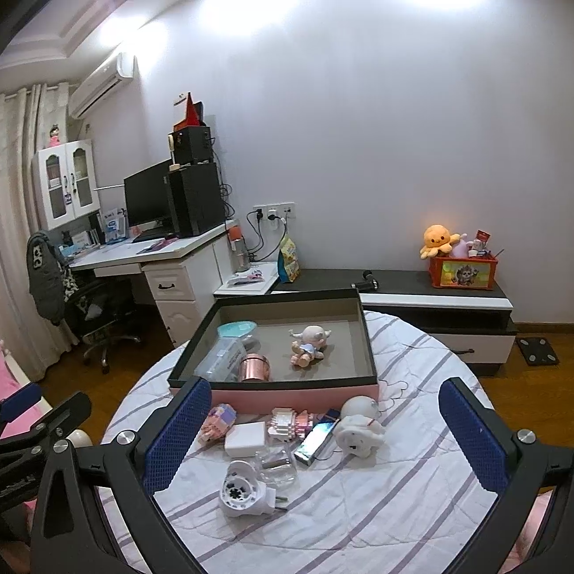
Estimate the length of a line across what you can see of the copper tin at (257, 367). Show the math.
Actual size ≈ 4.3 cm
Endpoints: (239, 367), (270, 367)
Size in pixels = 270 - 239 = 31 px
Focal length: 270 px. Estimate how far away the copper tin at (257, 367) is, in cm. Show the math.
Depth = focal length × actual size / size in pixels = 270 × 4.3 / 31 = 37.5 cm
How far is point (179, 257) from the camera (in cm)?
109.8
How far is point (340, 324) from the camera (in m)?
0.50
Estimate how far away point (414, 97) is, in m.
1.00
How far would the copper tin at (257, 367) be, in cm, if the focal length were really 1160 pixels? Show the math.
Depth = focal length × actual size / size in pixels = 1160 × 4.3 / 31 = 160.9 cm
